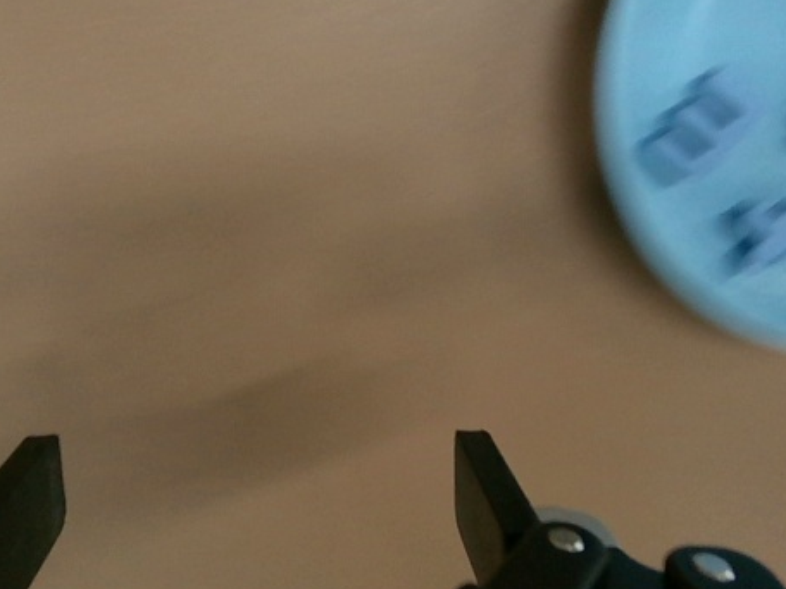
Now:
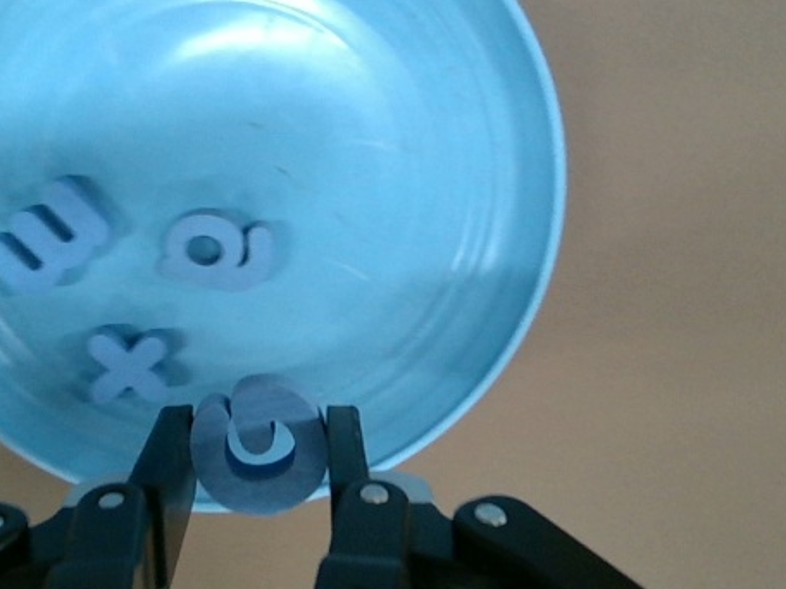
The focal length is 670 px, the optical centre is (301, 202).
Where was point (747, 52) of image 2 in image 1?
out of view
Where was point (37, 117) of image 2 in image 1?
[686, 23]
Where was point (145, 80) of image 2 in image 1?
out of view
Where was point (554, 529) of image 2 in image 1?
on the gripper
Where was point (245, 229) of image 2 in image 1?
out of view
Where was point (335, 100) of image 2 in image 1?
out of view
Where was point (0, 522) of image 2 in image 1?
on the gripper
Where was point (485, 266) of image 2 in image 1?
out of view
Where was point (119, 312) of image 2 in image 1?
[758, 186]
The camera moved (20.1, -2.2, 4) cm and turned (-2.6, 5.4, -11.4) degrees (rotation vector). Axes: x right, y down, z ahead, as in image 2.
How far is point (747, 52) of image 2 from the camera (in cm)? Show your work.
In image 1: out of view, so can't triangulate
Estimated depth ≈ 21.6 cm
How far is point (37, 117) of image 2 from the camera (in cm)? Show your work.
In image 1: (686, 23)
Lens distortion: small
Without the rotation = (686, 23) rotated by (2.6, -5.4, 11.4) degrees = (639, 71)
Disparity in x = 639 − 37 = 602 px
Pixels from centre = 639 − 301 = 338 px
Depth = (focal length × move right − pixels from centre × move ahead) / disparity = (670 × 20.1 − 338 × 4) / 602 = (13467 − 1352) / 602 = 12115 / 602 = 20.1 cm
